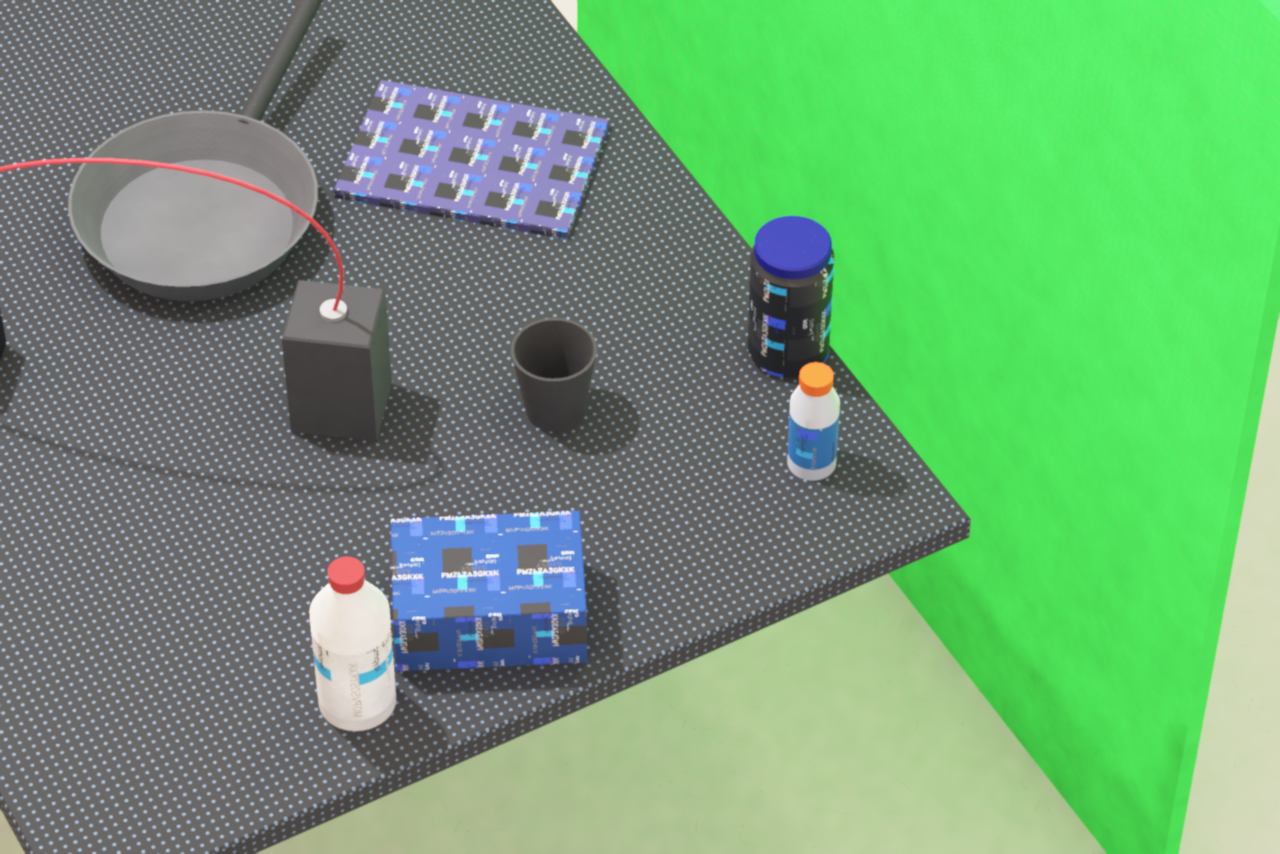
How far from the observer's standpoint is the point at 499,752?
4282 millimetres

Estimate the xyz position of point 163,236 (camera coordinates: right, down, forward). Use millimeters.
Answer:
(-462, -185, 3655)

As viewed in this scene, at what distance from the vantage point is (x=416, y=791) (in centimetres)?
424.6

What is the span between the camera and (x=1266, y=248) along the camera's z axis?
3372 millimetres

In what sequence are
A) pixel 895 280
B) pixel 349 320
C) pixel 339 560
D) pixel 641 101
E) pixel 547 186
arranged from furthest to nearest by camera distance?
pixel 641 101 → pixel 895 280 → pixel 547 186 → pixel 349 320 → pixel 339 560

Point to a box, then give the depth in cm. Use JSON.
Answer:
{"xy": [488, 591], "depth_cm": 327.4}

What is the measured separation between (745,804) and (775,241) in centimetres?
98.3

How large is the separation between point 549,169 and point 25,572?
683 millimetres

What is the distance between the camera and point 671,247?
11.982 ft

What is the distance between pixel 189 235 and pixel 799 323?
617mm

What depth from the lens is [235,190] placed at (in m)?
3.697

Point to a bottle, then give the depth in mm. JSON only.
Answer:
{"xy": [352, 649], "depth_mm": 3179}

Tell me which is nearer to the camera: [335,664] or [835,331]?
[335,664]

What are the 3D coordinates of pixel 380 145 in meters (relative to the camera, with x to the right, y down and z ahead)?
(-0.256, -0.278, 3.729)

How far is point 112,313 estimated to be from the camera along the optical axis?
11.787 ft

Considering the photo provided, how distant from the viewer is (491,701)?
328.5cm

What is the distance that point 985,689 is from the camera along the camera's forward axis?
4.325 meters

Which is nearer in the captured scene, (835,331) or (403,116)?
(403,116)

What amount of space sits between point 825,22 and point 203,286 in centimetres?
83.0
